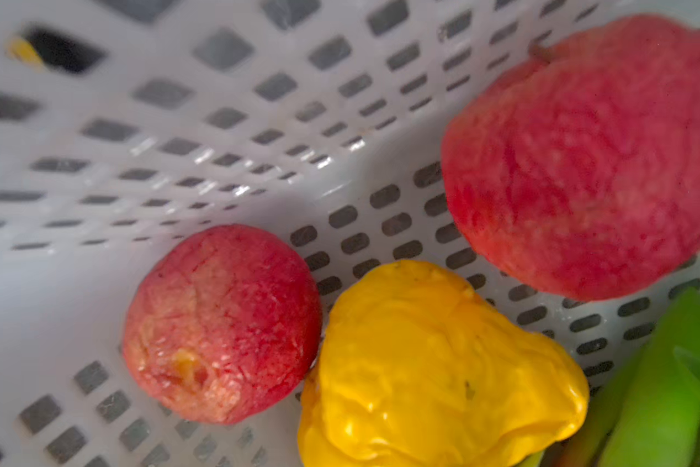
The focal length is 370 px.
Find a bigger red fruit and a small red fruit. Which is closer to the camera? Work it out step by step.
Bigger red fruit: at (590, 157), depth ≈ 6.3 cm
Small red fruit: at (223, 323), depth ≈ 9.5 cm
Compare the depths: 6.3 < 9.5
Closer to the camera: bigger red fruit
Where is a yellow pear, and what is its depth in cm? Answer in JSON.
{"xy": [430, 398], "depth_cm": 8.2}
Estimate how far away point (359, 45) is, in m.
0.060
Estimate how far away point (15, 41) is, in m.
0.035
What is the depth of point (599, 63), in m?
0.063
